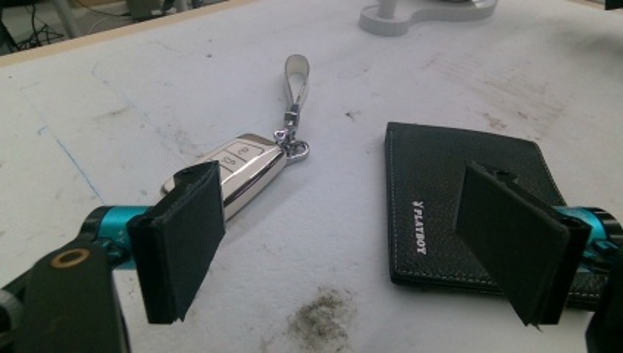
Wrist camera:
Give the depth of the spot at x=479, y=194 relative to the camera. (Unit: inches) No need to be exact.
About 4 in.
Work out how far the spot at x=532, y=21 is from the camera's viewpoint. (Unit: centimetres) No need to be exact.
About 42 cm.
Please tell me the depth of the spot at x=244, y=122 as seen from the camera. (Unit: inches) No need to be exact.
About 9 in.
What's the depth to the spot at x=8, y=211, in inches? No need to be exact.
About 7 in.
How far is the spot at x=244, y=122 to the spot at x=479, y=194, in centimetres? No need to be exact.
About 18 cm.
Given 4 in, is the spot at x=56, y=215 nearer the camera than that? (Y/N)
N.
